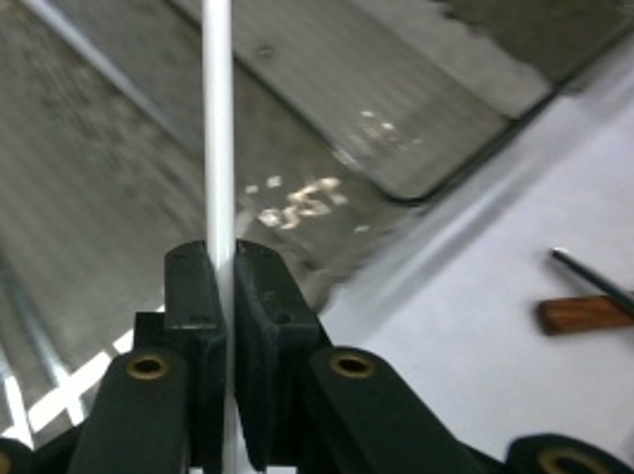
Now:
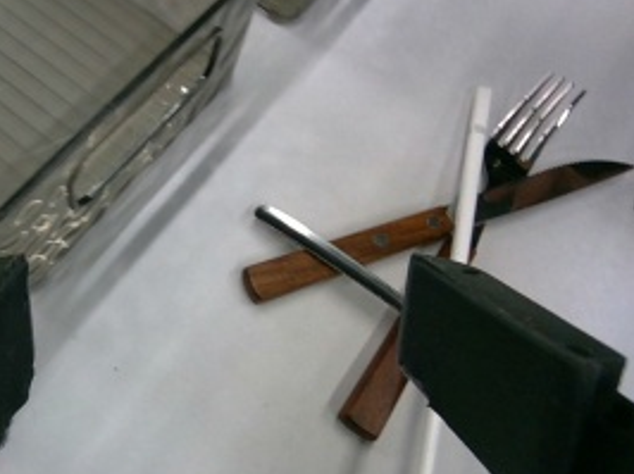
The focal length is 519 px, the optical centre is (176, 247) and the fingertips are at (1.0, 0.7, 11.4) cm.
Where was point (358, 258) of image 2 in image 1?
out of view
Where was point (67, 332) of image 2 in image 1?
[372, 326]
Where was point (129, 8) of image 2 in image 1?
[423, 64]
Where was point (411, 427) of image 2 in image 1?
out of view
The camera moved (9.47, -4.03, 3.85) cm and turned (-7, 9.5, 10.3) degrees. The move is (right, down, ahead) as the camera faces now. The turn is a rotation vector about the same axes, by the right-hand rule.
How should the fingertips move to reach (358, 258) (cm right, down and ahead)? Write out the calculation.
Same point in image 1: out of view, so can't triangulate
Estimated depth ≈ 22.0 cm
Right of the camera = (x − centre x) × depth / focal length = (358 − 176) × 22.0 / 519 = 7.7 cm
Down from the camera = (y − centre y) × depth / focal length = (258 − 247) × 22.0 / 519 = 0.5 cm
From the fingertips = (right, down, depth) − fingertips = (7.7, 0.5, 22.0) − (1.0, 0.7, 11.4) = (6.7, -0.2, 10.6) cm
Is that point where the fingertips would close? no
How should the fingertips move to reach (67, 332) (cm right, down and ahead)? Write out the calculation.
Same point in image 1: (372, 326)
Lens distortion: small
With the camera's turn undone = (372, 326) rotated by (7, -9.5, -10.3) degrees = (283, 233)
Shift in x = 283 − 67 = 216 px
Pixels from centre = 283 − 176 = 107 px
Depth = (focal length × move right − pixels from centre × move ahead) / shift = (519 × 9.47 − 107 × 3.85) / 216 = (4914.93 − 411.95) / 216 = 4502.98 / 216 = 20.8 cm
Right of the camera = (x − centre x) × depth / focal length = (67 − 176) × 20.8 / 519 = -4.4 cm
Down from the camera = (y − centre y) × depth / focal length = (332 − 247) × 20.8 / 519 = 3.4 cm
From the fingertips = (right, down, depth) − fingertips = (-4.4, 3.4, 20.8) − (1.0, 0.7, 11.4) = (-5.4, 2.7, 9.4) cm
Is that point where the fingertips would close? no
